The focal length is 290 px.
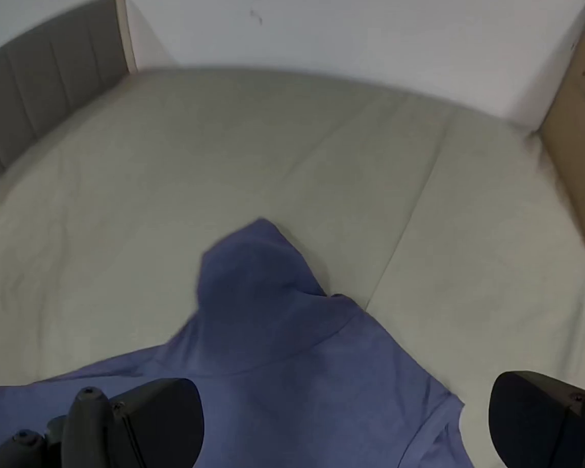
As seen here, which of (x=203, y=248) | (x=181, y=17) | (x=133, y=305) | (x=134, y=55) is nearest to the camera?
(x=133, y=305)

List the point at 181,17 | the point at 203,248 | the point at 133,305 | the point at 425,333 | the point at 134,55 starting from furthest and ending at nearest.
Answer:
the point at 134,55 → the point at 181,17 → the point at 203,248 → the point at 133,305 → the point at 425,333

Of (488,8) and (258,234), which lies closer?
(258,234)

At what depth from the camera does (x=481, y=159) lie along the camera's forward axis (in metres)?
0.496

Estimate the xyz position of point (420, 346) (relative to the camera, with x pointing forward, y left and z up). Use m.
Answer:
(0.271, -0.132, -0.121)

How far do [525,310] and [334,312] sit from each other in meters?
0.254

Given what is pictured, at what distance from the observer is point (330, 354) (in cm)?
27.3

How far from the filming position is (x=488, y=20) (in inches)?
19.36

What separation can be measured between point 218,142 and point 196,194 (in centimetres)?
14.7

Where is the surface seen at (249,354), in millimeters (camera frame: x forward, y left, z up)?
(279, 48, -121)

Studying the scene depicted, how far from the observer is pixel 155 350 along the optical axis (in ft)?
0.929

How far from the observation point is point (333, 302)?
0.309 m

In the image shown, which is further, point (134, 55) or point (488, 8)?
point (134, 55)

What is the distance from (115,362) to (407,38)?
2.977ft

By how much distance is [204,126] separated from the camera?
0.580 m

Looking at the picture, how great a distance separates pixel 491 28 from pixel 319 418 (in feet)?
2.948

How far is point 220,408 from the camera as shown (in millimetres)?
245

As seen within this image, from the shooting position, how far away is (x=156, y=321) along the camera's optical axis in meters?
0.306

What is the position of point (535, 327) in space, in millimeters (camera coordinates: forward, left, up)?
(264, -302, -121)

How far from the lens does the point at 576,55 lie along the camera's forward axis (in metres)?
0.401

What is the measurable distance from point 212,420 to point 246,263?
0.181 m

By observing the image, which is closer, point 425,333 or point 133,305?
point 425,333

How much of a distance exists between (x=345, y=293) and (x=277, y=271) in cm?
8.3
